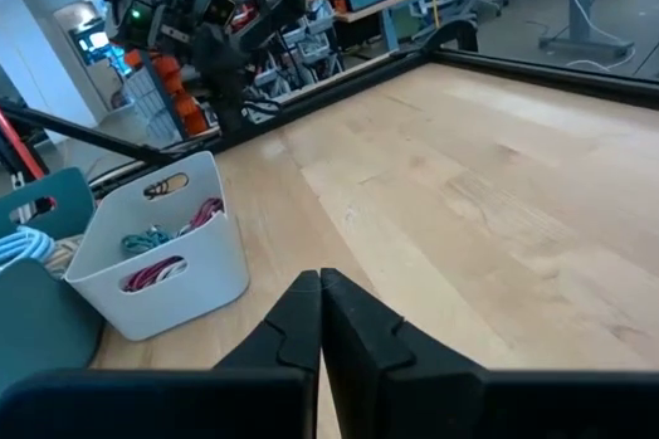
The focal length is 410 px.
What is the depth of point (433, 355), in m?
0.061
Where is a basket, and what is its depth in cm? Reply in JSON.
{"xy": [145, 312], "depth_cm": 34.0}
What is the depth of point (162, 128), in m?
3.271
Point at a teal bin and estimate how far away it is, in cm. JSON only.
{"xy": [22, 330], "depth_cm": 30.4}
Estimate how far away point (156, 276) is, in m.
0.334
